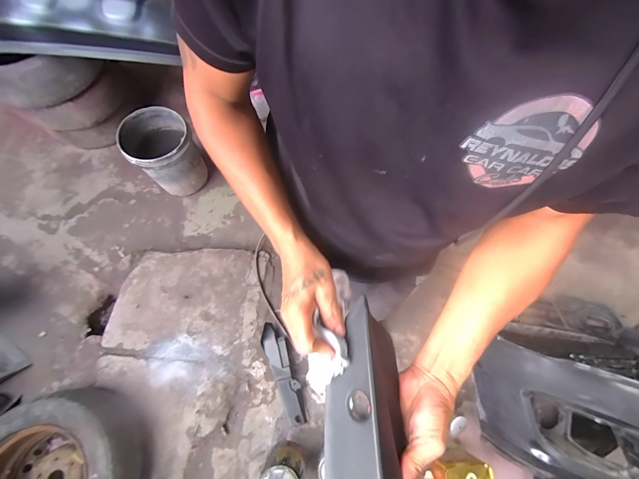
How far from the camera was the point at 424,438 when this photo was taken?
29.2 cm

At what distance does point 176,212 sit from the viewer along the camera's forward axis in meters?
1.496

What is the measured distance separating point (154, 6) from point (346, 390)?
54.79 inches

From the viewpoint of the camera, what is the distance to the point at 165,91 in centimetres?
158.7

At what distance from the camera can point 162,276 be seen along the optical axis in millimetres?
1298

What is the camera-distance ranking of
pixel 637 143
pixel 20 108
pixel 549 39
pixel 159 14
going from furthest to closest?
pixel 20 108
pixel 159 14
pixel 637 143
pixel 549 39

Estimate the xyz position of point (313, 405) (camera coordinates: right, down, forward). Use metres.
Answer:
(-0.026, 0.702, 1.139)

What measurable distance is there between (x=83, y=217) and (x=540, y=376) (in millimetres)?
2220

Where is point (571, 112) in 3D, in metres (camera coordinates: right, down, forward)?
(0.156, -0.079, 0.167)

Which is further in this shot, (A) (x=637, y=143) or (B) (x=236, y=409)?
(B) (x=236, y=409)

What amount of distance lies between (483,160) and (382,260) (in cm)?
18.3

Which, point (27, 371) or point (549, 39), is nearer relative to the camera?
point (549, 39)

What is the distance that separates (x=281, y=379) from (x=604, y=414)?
1104 millimetres

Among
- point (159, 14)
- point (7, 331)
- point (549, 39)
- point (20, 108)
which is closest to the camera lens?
point (549, 39)

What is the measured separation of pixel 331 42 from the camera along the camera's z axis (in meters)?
0.179

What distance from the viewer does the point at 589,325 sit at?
1.243m

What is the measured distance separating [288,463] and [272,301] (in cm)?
61.4

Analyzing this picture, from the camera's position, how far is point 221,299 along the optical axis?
1282 millimetres

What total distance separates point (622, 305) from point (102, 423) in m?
2.342

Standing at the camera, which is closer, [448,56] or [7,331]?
[448,56]

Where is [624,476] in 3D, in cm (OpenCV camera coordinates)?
(95.2, 74.1, 84.0)

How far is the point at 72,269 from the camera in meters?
1.380

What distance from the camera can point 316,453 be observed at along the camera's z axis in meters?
1.121
